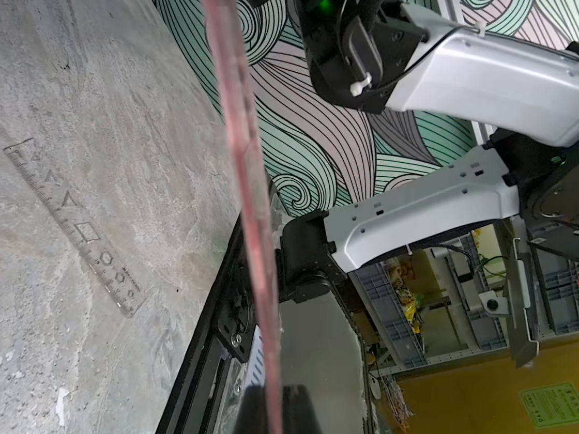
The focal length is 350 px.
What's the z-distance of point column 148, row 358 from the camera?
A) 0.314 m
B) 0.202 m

A

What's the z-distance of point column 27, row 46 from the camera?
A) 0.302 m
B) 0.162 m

A

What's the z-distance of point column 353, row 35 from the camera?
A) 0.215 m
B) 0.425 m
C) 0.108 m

A

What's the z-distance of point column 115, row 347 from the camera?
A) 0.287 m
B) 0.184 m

A

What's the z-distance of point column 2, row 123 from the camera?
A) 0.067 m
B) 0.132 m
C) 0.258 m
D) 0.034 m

C

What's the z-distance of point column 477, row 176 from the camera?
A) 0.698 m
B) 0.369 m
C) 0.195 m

B

